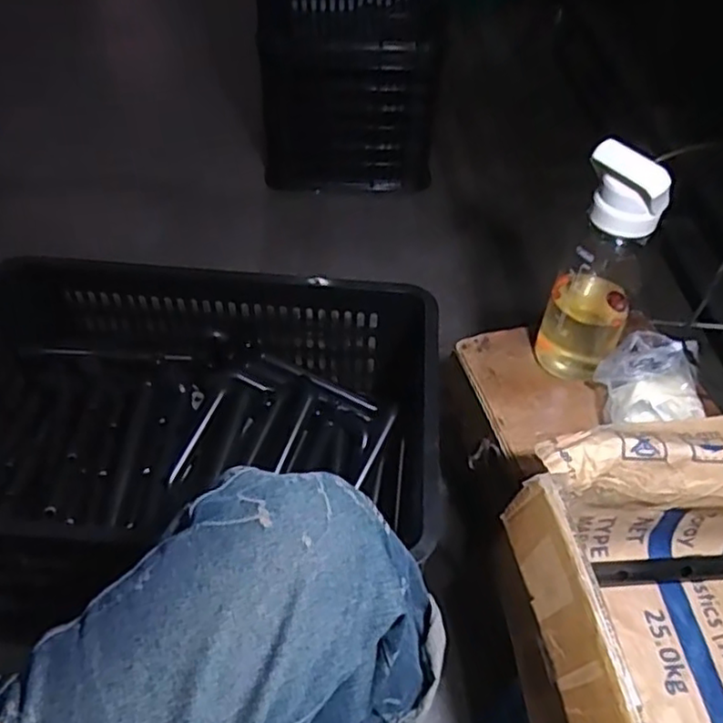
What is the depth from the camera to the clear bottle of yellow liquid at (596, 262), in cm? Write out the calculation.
Edges: (637, 150), (567, 379)
Real size across the line of sight ≈ 26.8 cm
Size in pixels = √((637 − 567)² + (379 − 150)²) = 239 px
Focal length ≈ 680 px
Depth = focal length × real size / size in pixels = 680 × 26.8 / 239 = 76.3 cm
